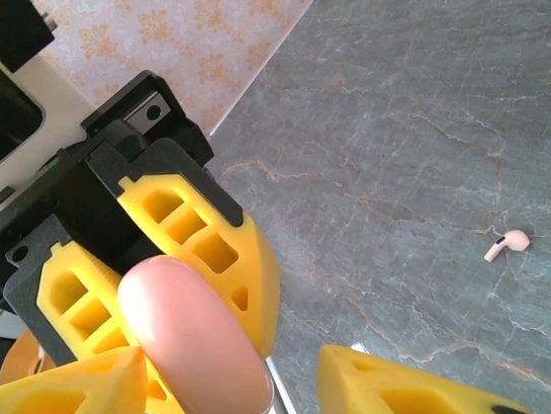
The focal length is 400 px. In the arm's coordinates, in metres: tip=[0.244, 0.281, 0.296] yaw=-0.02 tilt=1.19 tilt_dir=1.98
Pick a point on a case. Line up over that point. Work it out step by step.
Case: at (192, 344)
Where the gripper would land: (233, 363)
Gap right in the image ≈ 0.001 m
Gap up in the image ≈ 0.002 m
Image right, in the arm's axes = (cos(yaw), sin(yaw)) = (cos(-0.02), sin(-0.02)) = (1.000, -0.020)
Image up, in the arm's axes = (-sin(yaw), cos(yaw)) = (0.020, 1.000)
Move = gap right × image right + gap up × image up = 0.001 × (1.000, -0.020) + 0.002 × (0.020, 1.000) = (0.001, 0.002) m
Goal = tip + move = (0.244, 0.281) + (0.001, 0.002) = (0.245, 0.283) m
Length of the move = √(0.001² + 0.002²) = 0.002 m
Already lined up (within 0.02 m)? 0.002 < 0.02, so yes
